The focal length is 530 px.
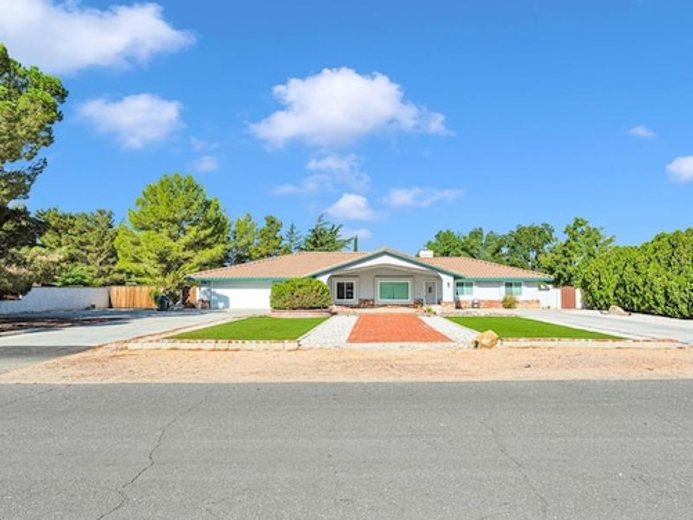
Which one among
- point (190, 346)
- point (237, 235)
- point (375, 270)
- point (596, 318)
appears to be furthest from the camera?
point (237, 235)

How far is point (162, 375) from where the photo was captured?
10.3m

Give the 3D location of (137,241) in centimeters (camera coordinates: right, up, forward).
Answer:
(-1605, 141, 4185)

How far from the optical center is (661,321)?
25249mm

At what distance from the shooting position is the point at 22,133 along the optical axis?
63.7 ft

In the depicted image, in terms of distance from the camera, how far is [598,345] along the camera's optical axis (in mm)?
14385

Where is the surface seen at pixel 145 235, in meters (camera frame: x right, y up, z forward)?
(-14.87, 1.78, 40.36)

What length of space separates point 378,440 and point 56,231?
55.3 meters

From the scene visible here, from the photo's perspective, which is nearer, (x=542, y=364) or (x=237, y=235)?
(x=542, y=364)

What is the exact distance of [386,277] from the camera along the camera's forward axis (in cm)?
3754

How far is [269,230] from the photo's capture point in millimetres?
57819

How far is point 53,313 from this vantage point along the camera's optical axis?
3332 centimetres

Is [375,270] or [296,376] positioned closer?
[296,376]

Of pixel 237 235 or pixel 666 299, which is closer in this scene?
pixel 666 299

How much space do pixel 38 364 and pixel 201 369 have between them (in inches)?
144

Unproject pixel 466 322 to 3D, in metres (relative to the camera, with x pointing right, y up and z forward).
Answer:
(5.39, -2.82, 23.43)

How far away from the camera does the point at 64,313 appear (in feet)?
110

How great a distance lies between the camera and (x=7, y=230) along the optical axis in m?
21.9

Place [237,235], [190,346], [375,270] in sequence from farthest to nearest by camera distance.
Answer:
[237,235]
[375,270]
[190,346]

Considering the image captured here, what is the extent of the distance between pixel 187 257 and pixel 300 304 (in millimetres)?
14738

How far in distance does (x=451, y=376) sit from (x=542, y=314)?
79.3 ft

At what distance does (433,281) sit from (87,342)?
25.7m

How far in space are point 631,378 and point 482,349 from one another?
4.81 m
